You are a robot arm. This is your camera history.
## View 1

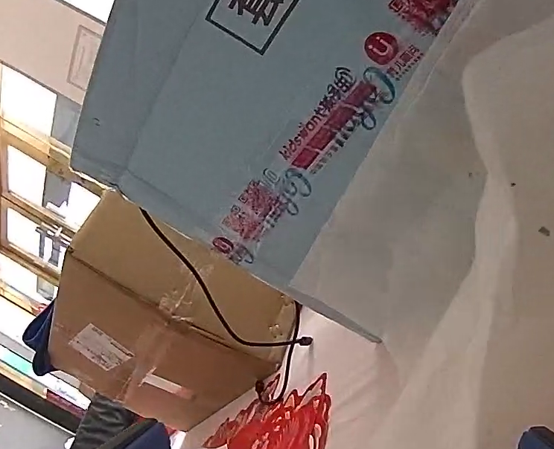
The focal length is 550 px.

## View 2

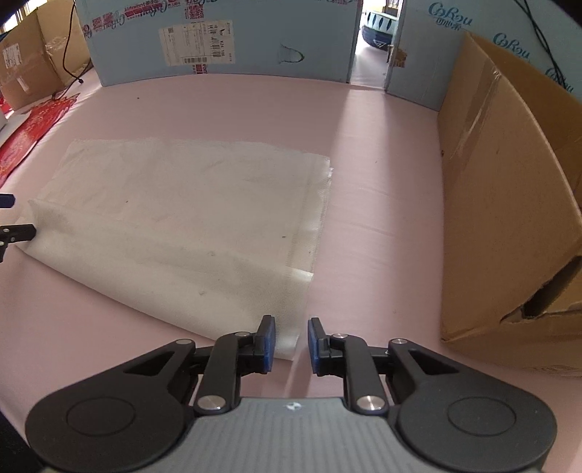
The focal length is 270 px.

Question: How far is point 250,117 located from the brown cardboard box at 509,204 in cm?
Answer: 27.6 cm

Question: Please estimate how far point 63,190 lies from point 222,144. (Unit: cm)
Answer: 21.1 cm

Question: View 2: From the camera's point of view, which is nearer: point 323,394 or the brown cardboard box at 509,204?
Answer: the brown cardboard box at 509,204

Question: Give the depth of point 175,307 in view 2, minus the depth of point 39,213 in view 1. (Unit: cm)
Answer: -362.2 cm

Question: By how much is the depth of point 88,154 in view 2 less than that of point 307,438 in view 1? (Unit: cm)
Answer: 18.7 cm

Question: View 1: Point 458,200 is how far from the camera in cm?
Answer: 30.8 cm

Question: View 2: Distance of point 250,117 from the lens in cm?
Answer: 28.5 cm

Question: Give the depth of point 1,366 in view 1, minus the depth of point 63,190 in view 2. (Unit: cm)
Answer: 512.7 cm

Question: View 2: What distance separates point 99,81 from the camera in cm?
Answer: 38.6 cm

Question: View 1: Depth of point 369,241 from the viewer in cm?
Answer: 35.7 cm

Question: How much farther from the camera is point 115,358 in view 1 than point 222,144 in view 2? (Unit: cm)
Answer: 51.1 cm

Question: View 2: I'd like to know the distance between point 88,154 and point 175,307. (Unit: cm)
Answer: 26.6 cm

